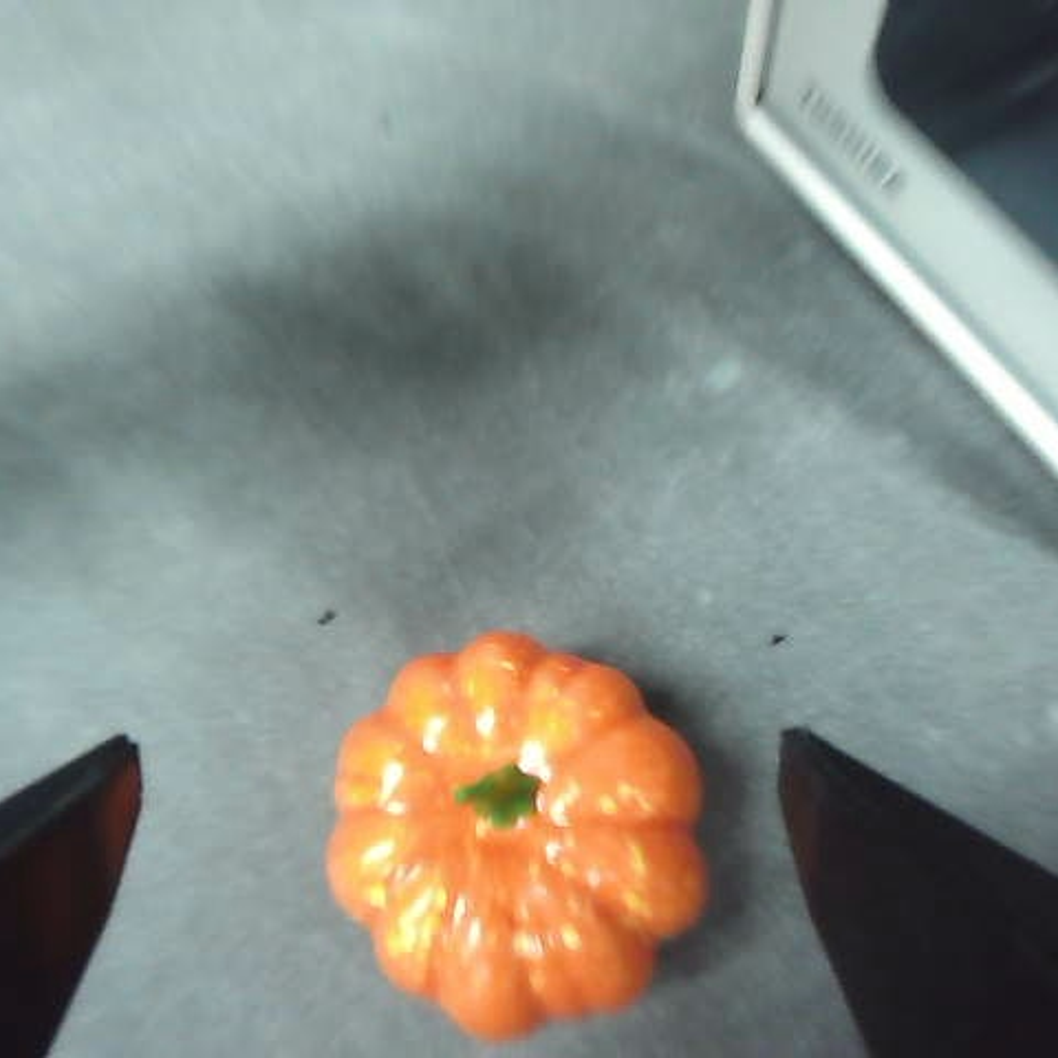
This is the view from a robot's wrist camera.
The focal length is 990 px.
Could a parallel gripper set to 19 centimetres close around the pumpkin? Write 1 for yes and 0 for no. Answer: 1
